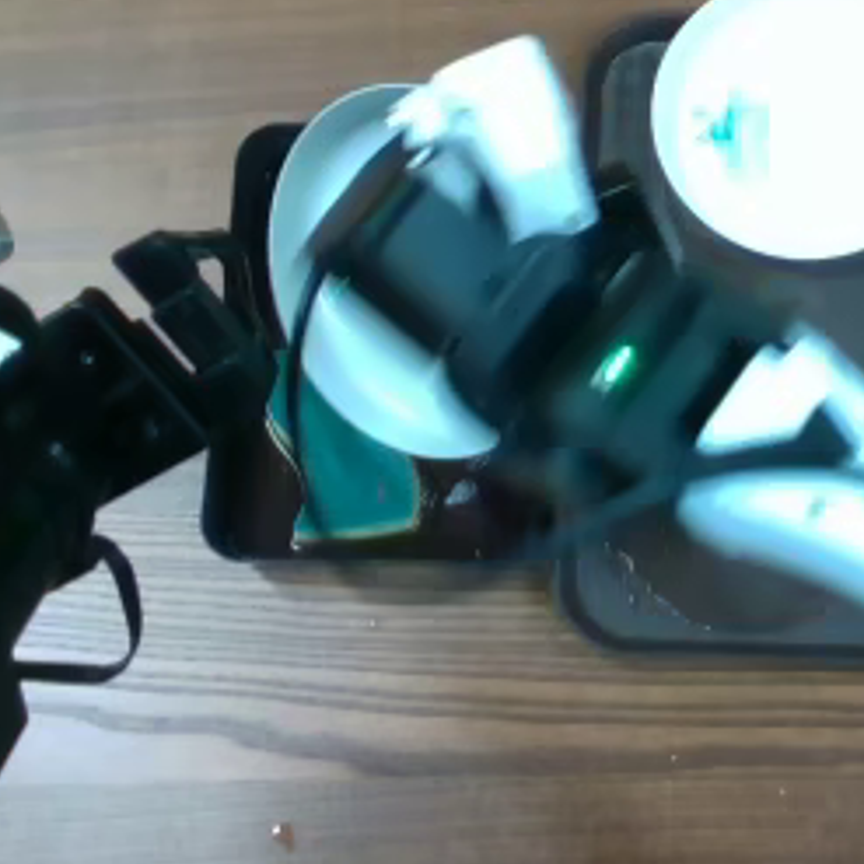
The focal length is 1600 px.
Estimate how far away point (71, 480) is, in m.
0.503
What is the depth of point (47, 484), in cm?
49.1
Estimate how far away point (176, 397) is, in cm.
53.3
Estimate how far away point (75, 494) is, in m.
0.503
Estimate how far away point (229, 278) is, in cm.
59.9
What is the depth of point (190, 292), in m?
0.541
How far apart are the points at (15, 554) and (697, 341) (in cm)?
21.1
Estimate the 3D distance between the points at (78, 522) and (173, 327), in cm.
7.6
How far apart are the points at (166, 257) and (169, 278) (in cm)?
0.8
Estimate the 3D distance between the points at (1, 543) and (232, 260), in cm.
17.1
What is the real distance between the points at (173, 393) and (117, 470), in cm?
3.4
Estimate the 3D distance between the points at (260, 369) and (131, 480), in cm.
5.9
